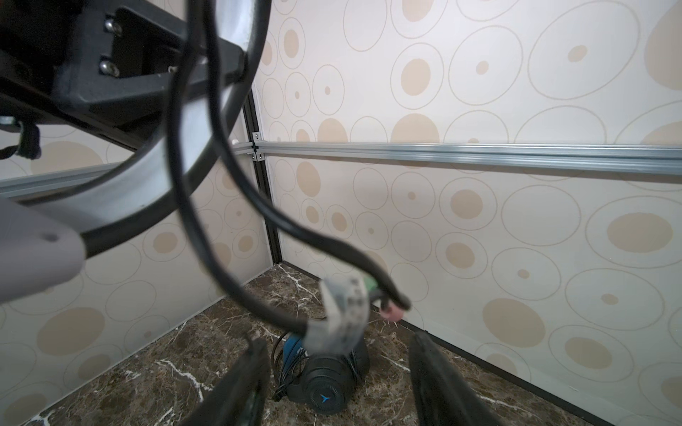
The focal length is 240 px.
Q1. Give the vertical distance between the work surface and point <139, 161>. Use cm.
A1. It's 48.3 centimetres up.

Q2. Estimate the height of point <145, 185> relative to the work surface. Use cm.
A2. Its height is 47.4 centimetres.

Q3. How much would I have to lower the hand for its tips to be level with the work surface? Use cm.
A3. I'd estimate 41.7 centimetres.

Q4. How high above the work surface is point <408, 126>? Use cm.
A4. Its height is 45.8 centimetres.

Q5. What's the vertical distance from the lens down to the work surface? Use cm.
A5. The camera is at 49.8 centimetres.

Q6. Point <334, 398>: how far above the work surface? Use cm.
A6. It's 5.1 centimetres up.

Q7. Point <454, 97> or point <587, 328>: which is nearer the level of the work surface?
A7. It's point <587, 328>.

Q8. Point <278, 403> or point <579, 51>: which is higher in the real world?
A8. It's point <579, 51>.

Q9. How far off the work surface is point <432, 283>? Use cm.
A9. It's 11.6 centimetres up.

